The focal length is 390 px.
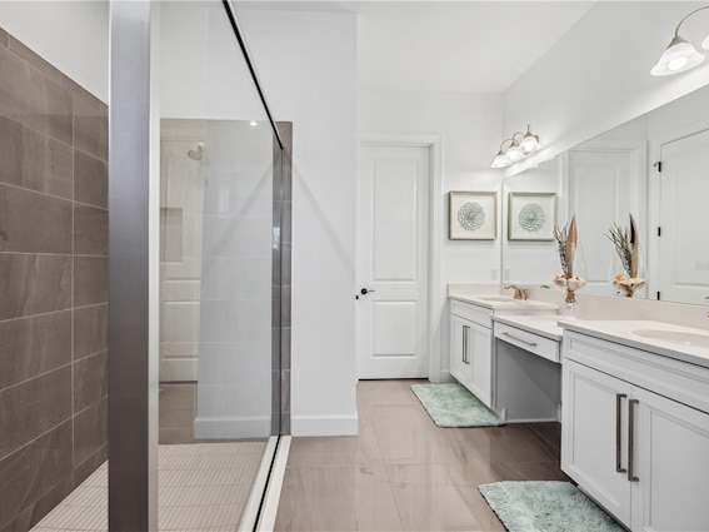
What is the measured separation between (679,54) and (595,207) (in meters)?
0.88

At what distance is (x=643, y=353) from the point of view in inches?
57.9

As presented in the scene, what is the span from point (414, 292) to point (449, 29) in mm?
2147

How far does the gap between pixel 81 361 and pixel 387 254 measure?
2.56 meters

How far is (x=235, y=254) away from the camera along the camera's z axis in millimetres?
1281

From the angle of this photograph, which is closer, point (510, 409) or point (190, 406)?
point (190, 406)

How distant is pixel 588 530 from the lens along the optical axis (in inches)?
63.1

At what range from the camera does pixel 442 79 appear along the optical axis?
3444 millimetres

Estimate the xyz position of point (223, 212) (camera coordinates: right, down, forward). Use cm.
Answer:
(-38, -16, 112)

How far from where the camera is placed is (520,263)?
3373mm

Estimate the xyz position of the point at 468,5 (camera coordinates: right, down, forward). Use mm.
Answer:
(714, -1641, 2483)

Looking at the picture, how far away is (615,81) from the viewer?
2.35 metres

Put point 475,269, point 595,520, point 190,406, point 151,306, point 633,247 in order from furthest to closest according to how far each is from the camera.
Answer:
1. point 475,269
2. point 633,247
3. point 595,520
4. point 190,406
5. point 151,306

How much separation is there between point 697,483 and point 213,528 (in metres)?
1.47

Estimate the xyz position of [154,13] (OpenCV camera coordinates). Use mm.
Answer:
(-297, -374, 565)

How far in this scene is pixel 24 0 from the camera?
1.48 meters

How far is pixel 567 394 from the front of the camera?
1913 millimetres

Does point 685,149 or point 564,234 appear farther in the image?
point 564,234

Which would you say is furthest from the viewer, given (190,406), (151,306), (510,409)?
(510,409)

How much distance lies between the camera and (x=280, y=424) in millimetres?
2382

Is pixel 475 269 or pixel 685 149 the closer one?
pixel 685 149

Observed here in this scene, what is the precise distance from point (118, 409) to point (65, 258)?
58.5 inches

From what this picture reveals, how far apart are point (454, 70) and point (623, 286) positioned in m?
2.16
